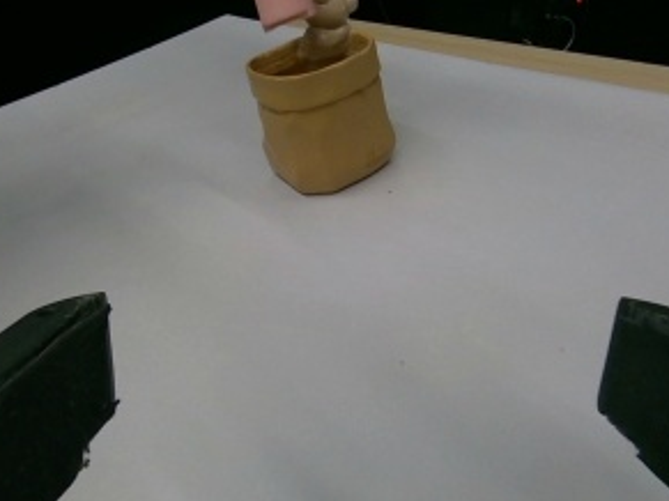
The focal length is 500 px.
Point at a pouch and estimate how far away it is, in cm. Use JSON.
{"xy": [325, 109], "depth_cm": 27.9}
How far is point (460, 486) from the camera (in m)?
0.170
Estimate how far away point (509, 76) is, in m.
0.395
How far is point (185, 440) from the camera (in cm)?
20.3
